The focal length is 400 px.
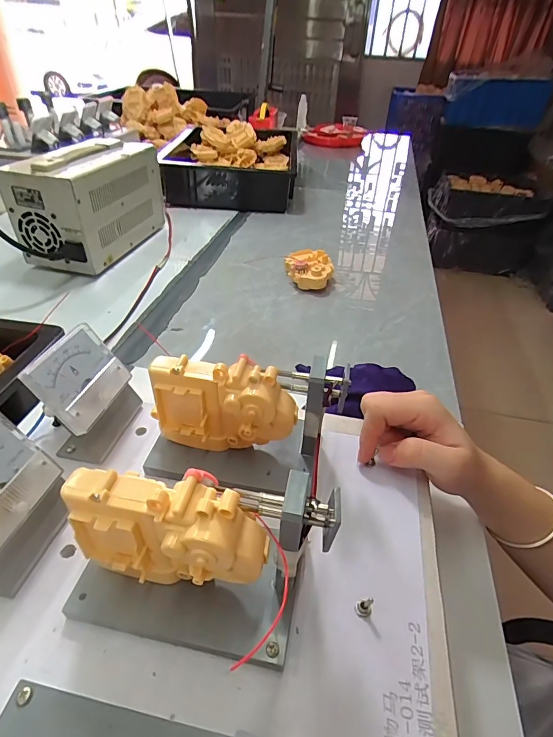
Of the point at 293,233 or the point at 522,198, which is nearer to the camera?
the point at 293,233

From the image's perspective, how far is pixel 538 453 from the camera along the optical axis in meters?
1.413

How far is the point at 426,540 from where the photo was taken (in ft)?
0.850

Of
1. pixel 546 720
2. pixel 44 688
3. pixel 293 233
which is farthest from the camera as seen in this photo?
pixel 293 233

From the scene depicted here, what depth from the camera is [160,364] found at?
26.2 cm

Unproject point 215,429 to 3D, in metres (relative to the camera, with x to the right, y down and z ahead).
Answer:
(-0.043, 0.043, 0.285)

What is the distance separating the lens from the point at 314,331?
1.870 feet

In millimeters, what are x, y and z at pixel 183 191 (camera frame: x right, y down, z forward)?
(-211, -402, 914)

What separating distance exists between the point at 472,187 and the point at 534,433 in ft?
5.330

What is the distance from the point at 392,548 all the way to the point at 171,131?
133.8cm

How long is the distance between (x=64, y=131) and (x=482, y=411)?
1.594 m

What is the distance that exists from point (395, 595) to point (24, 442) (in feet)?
0.778

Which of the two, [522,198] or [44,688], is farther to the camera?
[522,198]

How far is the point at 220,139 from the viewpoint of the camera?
1.054m

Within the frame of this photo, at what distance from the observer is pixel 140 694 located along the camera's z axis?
19.4 cm

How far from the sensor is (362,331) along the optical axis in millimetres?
565

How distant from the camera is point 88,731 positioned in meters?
0.177

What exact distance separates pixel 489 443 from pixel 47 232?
148.1 cm

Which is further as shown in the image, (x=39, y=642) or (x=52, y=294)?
(x=52, y=294)

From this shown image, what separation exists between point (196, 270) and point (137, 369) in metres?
0.262

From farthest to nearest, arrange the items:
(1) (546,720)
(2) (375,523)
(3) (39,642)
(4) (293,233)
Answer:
(4) (293,233), (1) (546,720), (2) (375,523), (3) (39,642)

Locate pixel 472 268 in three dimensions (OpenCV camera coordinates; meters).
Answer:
(1.149, -0.583, 2.351)

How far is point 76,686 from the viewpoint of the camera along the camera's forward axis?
0.641ft
